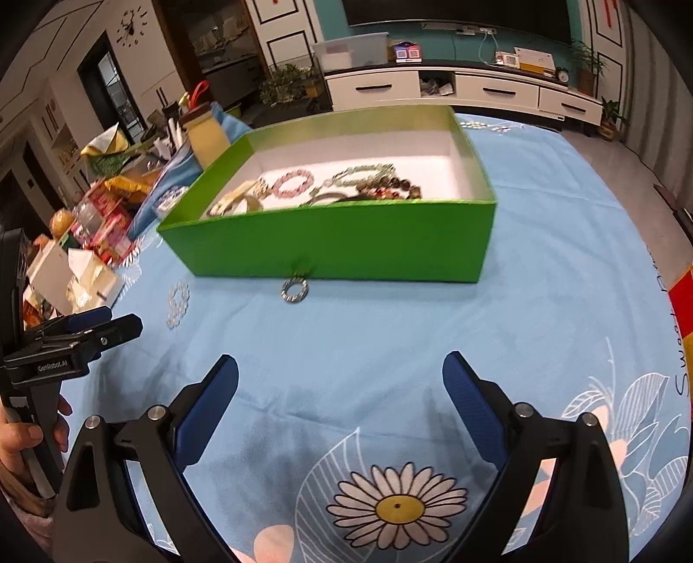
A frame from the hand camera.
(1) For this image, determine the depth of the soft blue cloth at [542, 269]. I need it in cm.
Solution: 17.4
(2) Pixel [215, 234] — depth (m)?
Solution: 0.191
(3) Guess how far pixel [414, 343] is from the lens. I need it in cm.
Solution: 16.6
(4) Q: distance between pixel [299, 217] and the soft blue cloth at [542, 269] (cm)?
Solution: 19.4
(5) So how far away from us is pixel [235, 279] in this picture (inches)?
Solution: 9.4
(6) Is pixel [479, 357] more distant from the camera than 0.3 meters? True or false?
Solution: False.
